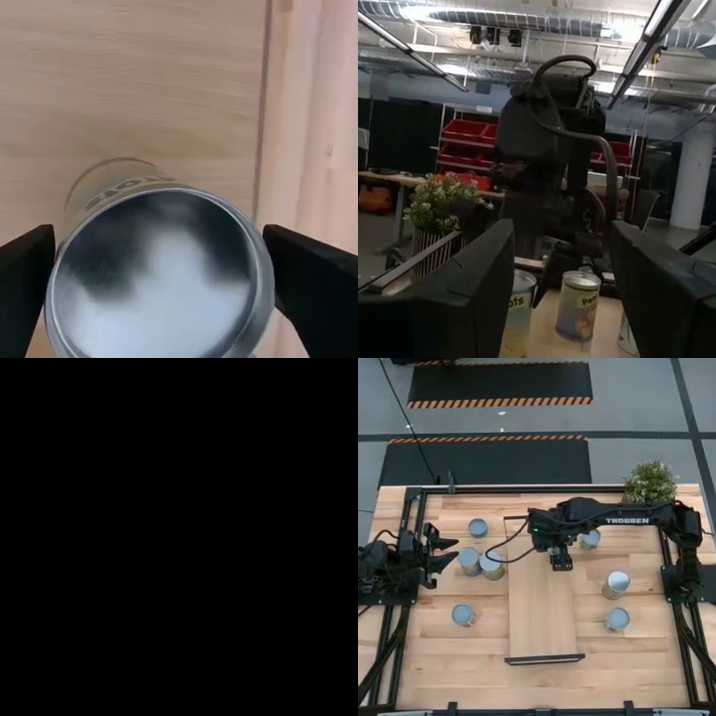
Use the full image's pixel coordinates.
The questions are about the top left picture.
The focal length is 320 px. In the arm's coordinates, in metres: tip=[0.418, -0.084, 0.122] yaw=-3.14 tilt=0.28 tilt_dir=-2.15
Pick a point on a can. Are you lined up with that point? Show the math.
Can: at (160, 273)
Going straight down, the gripper lands at: (163, 235)
Error right in the picture ≈ -0.004 m
Error up in the picture ≈ -0.008 m
Picture right, in the arm's axes = (cos(yaw), sin(yaw)) = (cos(-3.14), sin(-3.14)) = (-1.000, -0.002)
Picture up, in the arm's axes = (-sin(yaw), cos(yaw)) = (0.002, -1.000)
Move = error right × picture right + error up × picture up = -0.004 × (-1.000, -0.002) + (-0.008) × (0.002, -1.000) = (0.004, 0.008) m
New position = tip + move = (0.418, -0.084) + (0.004, 0.008) = (0.422, -0.076) m
Distance to move = √(0.004² + 0.008²) = 0.009 m
Lined up (within 0.02 m)? 0.009 < 0.02, so yes
